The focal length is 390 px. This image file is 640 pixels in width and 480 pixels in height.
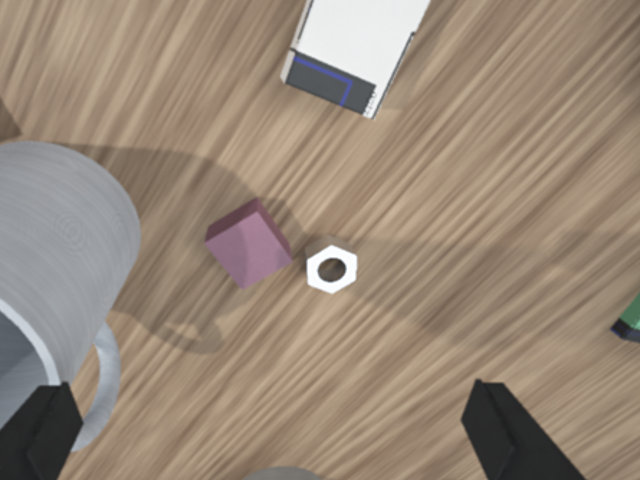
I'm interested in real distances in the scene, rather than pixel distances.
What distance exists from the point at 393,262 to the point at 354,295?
0.030 meters

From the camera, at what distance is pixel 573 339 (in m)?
0.283

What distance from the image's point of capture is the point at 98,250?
0.484 feet

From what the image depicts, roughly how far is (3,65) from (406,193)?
7.61 inches

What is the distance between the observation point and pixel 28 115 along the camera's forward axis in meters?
0.166

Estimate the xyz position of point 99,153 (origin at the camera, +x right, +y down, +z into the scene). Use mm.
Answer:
(-104, -41, 178)

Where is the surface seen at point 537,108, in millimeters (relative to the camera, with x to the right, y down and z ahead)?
(105, -64, 202)

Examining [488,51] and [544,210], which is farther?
[544,210]

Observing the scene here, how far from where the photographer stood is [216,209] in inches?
7.87

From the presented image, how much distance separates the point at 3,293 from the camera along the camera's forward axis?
0.325ft

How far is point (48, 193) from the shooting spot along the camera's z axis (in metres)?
0.139

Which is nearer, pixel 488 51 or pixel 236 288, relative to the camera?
pixel 488 51

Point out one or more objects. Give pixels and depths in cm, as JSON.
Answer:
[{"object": "nut", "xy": [331, 275], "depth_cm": 22.2}, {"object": "box", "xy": [354, 42], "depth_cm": 14.9}, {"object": "block", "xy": [248, 243], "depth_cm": 19.0}]

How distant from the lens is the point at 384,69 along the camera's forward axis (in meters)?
0.155

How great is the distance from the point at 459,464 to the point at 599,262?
0.197 m

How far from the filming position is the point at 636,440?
35.1 cm

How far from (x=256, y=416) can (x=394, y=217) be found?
0.171 meters
